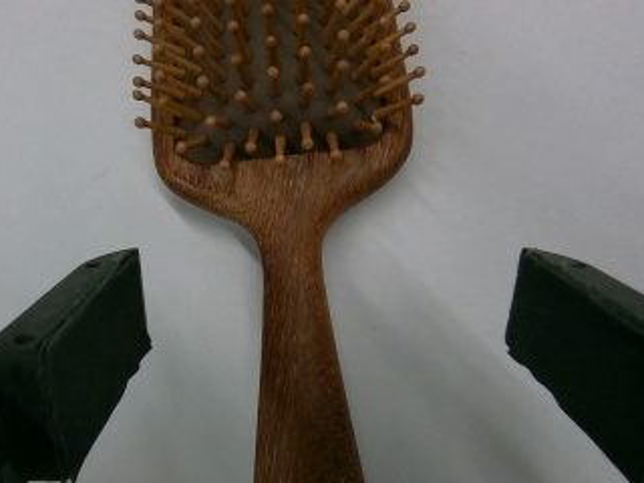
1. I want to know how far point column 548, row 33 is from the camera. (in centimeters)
approx. 16.5 cm
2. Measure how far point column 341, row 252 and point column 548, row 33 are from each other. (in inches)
approx. 4.4 in
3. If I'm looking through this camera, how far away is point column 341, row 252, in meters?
approx. 0.142 m
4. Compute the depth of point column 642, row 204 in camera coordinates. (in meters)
approx. 0.148 m
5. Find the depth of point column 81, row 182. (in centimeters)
approx. 14.7 cm
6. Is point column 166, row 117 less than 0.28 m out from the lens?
yes
